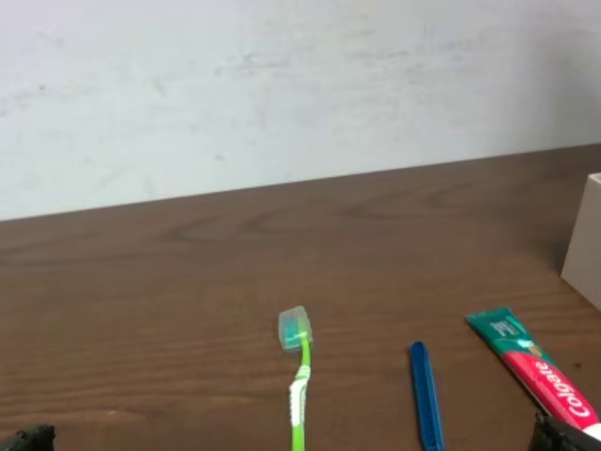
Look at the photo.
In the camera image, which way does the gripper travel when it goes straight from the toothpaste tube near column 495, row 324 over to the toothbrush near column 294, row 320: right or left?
Left.
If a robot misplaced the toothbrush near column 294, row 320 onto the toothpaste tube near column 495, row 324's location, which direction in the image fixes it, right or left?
Left.
